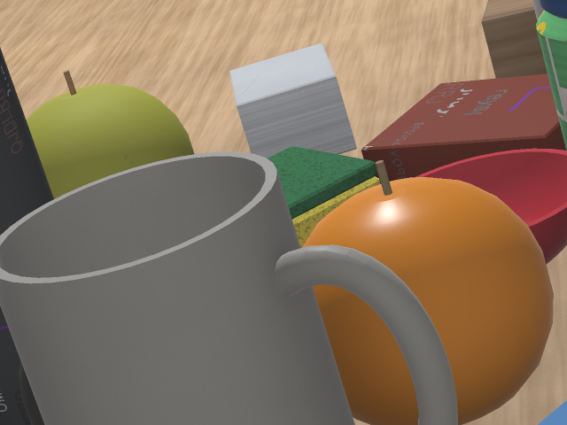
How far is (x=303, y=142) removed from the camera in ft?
2.610

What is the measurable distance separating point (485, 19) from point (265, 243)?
39.1 centimetres

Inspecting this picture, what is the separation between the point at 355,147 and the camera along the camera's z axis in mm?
798

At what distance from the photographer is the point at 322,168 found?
0.699 meters

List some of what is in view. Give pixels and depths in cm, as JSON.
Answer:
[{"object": "block", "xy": [292, 104], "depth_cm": 79.0}]

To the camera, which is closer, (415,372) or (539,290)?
(415,372)

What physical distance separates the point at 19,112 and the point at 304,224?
0.438ft

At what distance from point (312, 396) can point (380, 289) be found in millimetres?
39

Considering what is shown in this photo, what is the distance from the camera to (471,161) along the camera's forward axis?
0.658 meters

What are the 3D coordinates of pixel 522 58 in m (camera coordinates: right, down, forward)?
(0.109, -0.070, 0.800)

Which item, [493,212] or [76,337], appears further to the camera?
[493,212]

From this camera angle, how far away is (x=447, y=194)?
50.9cm

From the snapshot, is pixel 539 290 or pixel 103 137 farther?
pixel 103 137

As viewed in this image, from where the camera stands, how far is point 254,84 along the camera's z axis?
2.661 ft

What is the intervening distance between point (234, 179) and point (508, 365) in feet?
0.318

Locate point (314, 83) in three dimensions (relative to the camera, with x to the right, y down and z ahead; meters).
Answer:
(0.014, -0.058, 0.787)

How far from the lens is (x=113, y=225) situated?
1.594 ft

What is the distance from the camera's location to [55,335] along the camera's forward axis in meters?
0.425
